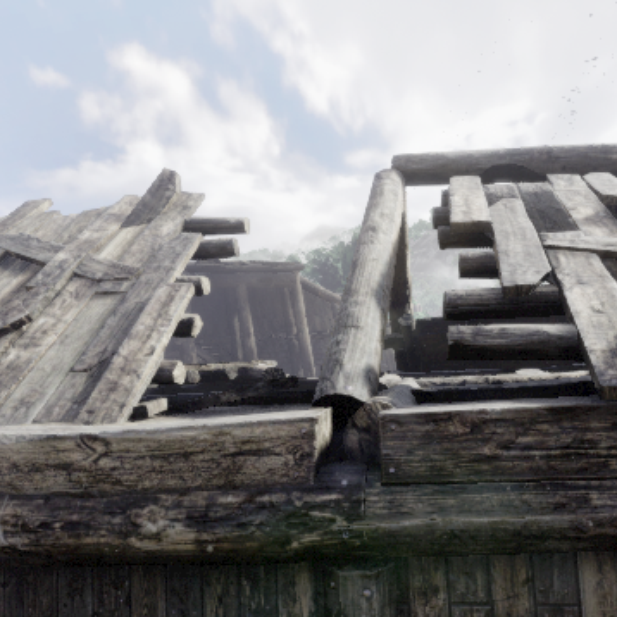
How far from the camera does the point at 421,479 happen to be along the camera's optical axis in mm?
2988

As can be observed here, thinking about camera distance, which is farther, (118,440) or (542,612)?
(118,440)

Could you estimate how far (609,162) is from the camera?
7105 mm

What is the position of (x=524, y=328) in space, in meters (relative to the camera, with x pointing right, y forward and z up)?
(1.41, 3.46, -0.13)

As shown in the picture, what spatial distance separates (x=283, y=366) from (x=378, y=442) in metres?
21.2

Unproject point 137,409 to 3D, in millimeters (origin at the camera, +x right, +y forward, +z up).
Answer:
(-1424, 4773, -878)

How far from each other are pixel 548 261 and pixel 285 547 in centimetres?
305

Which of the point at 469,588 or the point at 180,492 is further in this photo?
the point at 180,492

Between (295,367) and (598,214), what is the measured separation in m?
19.8

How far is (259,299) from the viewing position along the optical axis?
964 inches

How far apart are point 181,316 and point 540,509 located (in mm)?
4041

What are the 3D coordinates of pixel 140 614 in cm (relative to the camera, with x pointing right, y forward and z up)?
(-103, 330, -189)

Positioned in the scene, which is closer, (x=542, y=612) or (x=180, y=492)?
(x=542, y=612)

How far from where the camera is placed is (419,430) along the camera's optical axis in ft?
9.90

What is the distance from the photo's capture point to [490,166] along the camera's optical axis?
7586mm

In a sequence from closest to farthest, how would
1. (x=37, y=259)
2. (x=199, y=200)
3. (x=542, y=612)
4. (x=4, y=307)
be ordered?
(x=542, y=612) < (x=4, y=307) < (x=37, y=259) < (x=199, y=200)

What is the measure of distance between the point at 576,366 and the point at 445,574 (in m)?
6.93

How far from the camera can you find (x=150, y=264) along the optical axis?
670 cm

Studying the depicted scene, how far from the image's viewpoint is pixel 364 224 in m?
6.39

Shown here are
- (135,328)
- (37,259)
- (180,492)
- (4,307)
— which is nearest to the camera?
(180,492)

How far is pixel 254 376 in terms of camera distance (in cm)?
977

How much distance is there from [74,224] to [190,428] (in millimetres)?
5478

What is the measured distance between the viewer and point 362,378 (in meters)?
3.79
